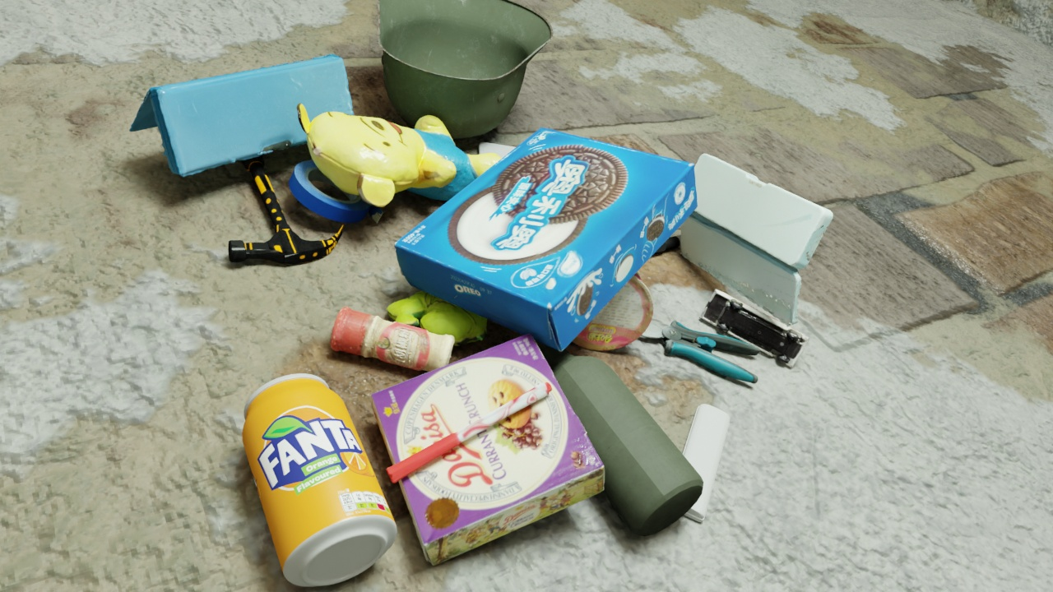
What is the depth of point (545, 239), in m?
0.71
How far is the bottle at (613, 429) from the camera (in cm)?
65.8
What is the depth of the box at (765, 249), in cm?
83.1
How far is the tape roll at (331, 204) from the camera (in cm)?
83.2
